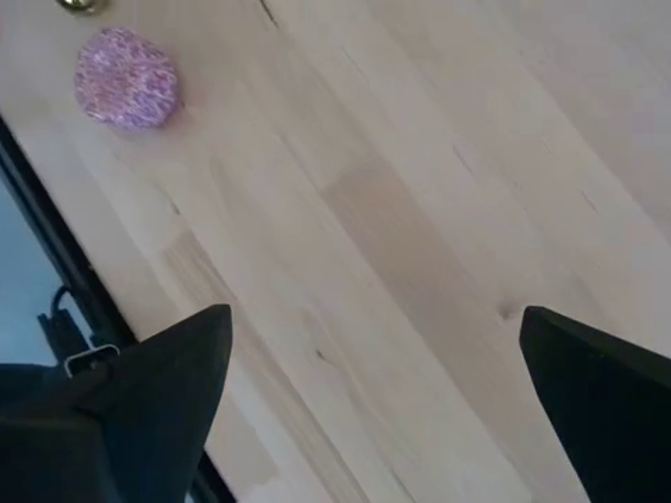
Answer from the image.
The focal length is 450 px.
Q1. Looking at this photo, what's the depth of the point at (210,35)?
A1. ~0.314 m

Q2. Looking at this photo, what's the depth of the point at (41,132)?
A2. ~0.368 m

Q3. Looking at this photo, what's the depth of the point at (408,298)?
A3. ~0.284 m

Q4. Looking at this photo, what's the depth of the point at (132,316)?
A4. ~0.352 m

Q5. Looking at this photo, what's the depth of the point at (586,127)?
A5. ~0.248 m

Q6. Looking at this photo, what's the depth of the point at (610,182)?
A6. ~0.246 m

